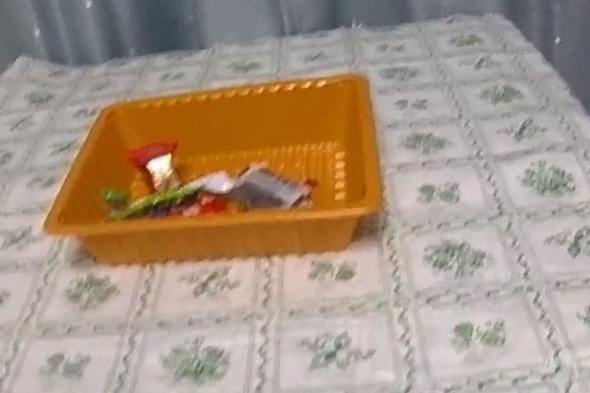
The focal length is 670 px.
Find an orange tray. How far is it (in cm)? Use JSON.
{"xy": [311, 128], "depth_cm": 66.3}
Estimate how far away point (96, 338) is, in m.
0.51
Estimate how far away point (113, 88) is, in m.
0.91
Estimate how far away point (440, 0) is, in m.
0.94
